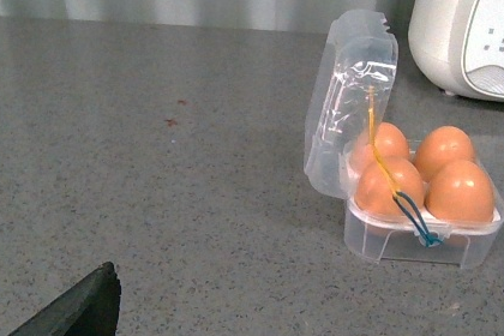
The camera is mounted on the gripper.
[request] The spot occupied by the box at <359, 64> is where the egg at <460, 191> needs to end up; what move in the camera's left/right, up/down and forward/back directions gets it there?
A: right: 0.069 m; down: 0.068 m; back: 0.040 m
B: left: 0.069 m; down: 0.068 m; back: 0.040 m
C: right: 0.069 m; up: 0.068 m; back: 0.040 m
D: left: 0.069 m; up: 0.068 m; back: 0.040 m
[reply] D
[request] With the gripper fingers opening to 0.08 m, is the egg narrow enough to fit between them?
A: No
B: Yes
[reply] B
